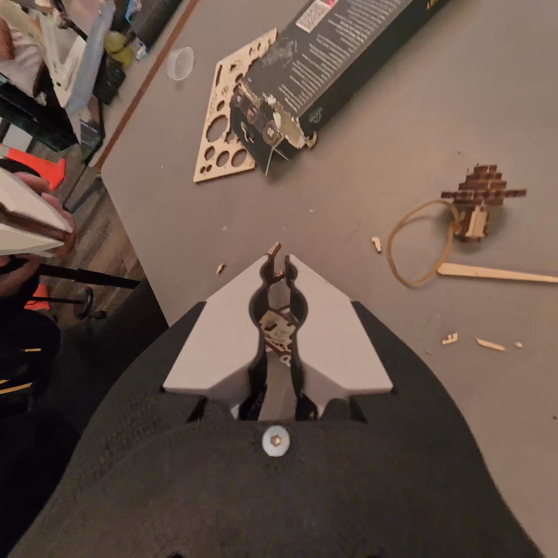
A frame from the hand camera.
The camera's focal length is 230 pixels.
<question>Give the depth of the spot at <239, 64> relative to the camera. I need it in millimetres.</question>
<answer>The depth is 276 millimetres.</answer>
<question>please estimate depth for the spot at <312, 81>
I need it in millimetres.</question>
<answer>185 millimetres.</answer>
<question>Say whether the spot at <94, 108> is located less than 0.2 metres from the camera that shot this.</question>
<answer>No</answer>
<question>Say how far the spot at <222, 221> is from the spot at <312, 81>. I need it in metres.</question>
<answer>0.143 metres</answer>
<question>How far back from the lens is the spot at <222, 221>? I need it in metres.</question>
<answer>0.246 metres or so.</answer>
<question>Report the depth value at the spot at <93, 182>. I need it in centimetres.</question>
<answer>Roughly 219.9 centimetres.</answer>
